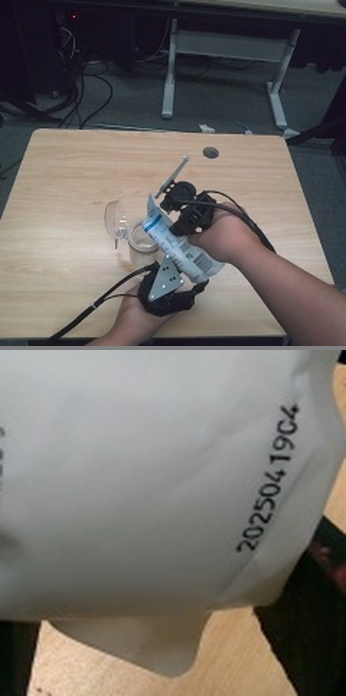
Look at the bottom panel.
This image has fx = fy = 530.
Measured from the camera, the point at (23, 353) is 55mm away.
The point at (203, 439) is at a depth of 64mm.
In this image, the depth of the point at (49, 575) is roughly 65mm.
The point at (74, 499) is at a depth of 60mm.
The scene depth at the point at (193, 363) is 63mm.
Comparing the point at (310, 360) and the point at (237, 689), the smaller distance from the camera belongs to the point at (310, 360).
